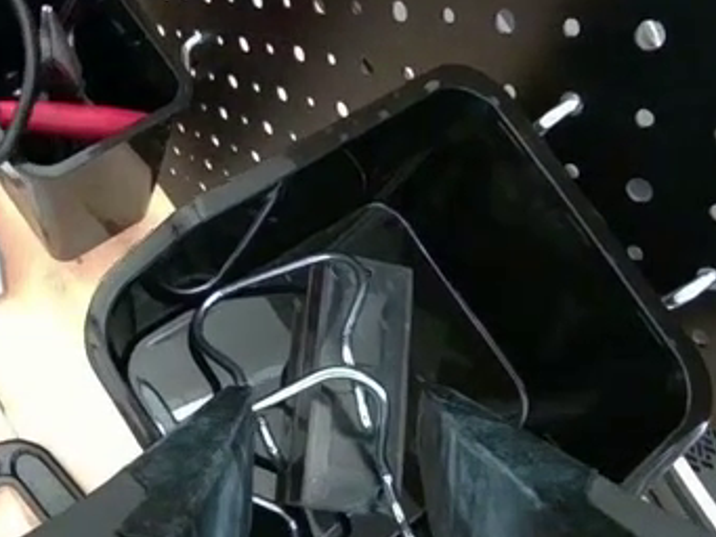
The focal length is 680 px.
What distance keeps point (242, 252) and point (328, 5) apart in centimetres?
9.8

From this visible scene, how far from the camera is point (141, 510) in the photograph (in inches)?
2.42

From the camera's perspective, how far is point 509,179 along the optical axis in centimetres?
17.3

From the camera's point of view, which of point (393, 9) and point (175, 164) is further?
point (175, 164)

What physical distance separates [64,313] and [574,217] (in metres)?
0.348

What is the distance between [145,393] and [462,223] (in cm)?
9.6

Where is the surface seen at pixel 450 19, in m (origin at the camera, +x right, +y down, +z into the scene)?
(0.023, -0.065, 0.184)

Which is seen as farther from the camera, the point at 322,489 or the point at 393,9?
the point at 393,9

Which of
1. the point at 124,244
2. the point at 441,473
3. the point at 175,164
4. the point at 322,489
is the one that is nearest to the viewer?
the point at 441,473

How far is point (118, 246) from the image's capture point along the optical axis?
1.440 feet

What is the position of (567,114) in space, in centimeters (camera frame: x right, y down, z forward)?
(4.9, -3.6, 16.8)

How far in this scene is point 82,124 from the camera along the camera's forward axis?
0.942 feet

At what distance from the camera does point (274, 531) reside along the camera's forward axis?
0.506 feet

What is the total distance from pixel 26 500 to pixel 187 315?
0.283 metres

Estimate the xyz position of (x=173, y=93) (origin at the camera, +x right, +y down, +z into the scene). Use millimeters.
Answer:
(-82, -77, 294)

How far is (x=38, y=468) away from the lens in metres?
0.375

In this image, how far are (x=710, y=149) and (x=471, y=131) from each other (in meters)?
0.051

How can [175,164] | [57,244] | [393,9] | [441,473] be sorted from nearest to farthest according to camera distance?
[441,473], [393,9], [57,244], [175,164]

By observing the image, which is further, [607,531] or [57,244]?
[57,244]

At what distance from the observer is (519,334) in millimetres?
198

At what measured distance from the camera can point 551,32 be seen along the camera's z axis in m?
0.162

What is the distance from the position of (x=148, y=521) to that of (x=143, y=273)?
7.9 cm

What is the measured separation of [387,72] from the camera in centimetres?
21.2
